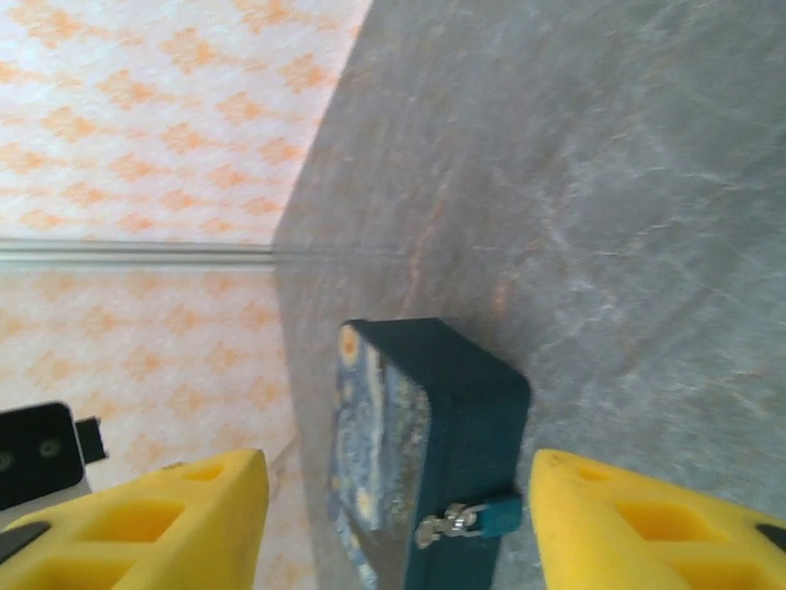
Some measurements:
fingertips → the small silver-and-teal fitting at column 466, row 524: 22.1 cm
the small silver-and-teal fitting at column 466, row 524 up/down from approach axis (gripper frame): 17.7 cm down
